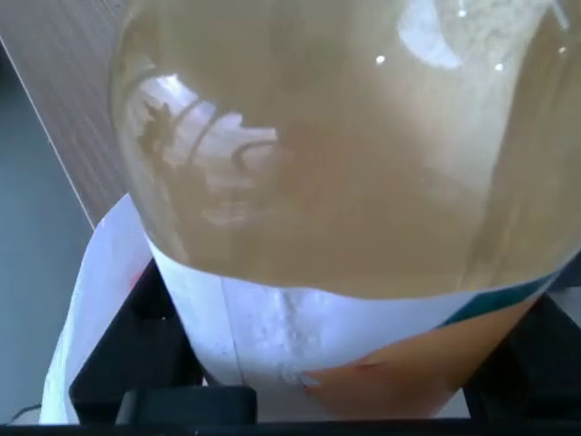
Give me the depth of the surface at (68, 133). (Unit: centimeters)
26.0 cm

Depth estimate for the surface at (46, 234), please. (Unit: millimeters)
1071 mm

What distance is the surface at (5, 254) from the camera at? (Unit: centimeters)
104.6 cm

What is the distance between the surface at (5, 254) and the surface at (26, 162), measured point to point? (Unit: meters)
0.316 m

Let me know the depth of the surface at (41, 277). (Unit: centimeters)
101.0 cm

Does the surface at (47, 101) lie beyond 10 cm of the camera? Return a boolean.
true

